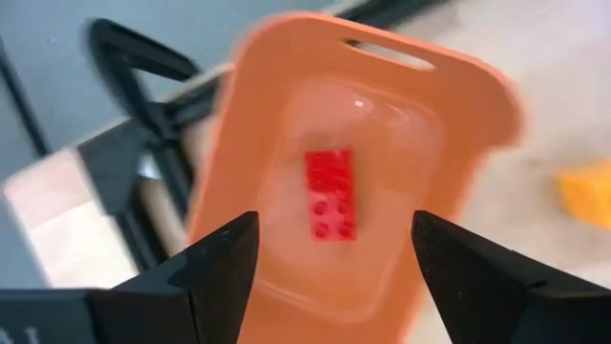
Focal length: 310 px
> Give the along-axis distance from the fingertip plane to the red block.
0.094 meters
